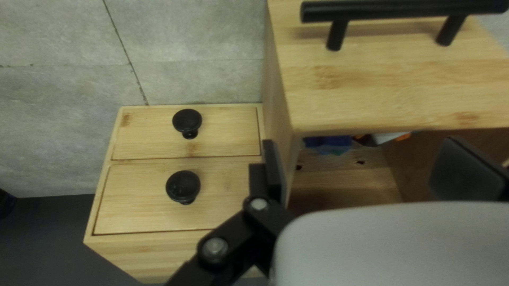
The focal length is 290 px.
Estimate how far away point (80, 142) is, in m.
0.396
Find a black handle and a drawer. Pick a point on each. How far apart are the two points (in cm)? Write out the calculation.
Black handle: at (352, 13), depth ≈ 17.4 cm
Drawer: at (149, 139), depth ≈ 31.3 cm
Gap in the image plane ≈ 18.9 cm
Depth gap = 31.3 - 17.4 = 13.9 cm
Straight-line distance = √(gap in the image plane² + depth gap²) = √(18.9² + 13.9²) = 23.5 cm
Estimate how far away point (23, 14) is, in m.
0.238
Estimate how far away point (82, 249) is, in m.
0.532
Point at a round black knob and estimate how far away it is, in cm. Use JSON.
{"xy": [186, 120], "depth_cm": 30.0}
